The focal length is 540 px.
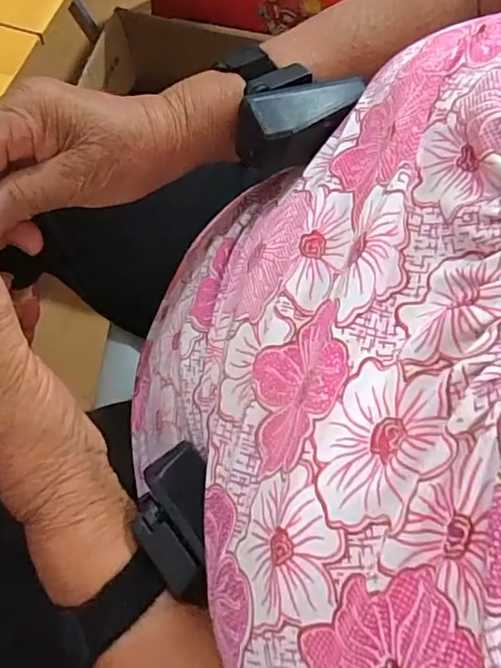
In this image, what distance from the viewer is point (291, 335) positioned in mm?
215

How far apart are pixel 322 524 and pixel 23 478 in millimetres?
136

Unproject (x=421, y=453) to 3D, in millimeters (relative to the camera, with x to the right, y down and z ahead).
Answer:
(44, 30, 160)

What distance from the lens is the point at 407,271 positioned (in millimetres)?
190

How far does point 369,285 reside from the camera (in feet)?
0.597

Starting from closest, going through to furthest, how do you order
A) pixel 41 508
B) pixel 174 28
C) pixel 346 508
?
1. pixel 346 508
2. pixel 41 508
3. pixel 174 28

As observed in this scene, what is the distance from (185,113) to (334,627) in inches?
8.67

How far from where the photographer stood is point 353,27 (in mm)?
280

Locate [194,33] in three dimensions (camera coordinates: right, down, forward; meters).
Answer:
(-0.093, -0.517, 0.853)

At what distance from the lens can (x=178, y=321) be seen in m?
0.307

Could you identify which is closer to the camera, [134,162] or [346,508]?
[346,508]

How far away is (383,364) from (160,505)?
12.6 centimetres

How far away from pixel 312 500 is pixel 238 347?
0.081 meters

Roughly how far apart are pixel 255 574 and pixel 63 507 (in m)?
0.100

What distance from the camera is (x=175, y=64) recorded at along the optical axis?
0.902 m

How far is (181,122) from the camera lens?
0.260m

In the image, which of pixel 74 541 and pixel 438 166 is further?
pixel 74 541

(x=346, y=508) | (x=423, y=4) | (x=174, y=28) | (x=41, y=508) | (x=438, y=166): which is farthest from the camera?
(x=174, y=28)

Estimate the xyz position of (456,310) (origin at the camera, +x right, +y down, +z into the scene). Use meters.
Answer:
(0.057, -0.008, 0.163)

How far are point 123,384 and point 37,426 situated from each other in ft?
1.283

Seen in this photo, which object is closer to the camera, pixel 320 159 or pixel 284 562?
pixel 284 562

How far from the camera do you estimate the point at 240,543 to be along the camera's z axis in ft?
0.640

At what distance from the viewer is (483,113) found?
17.3cm
